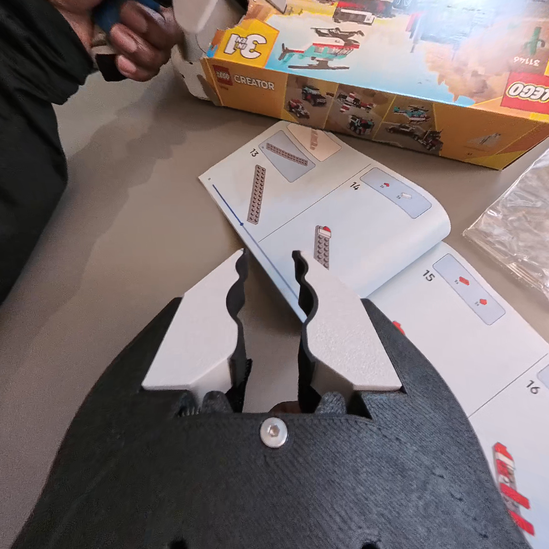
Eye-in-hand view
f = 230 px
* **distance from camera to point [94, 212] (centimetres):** 23
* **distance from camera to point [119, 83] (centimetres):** 26
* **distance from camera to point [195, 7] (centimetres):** 16
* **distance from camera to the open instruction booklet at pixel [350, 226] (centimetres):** 17
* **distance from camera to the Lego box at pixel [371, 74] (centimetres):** 17
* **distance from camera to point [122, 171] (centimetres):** 23
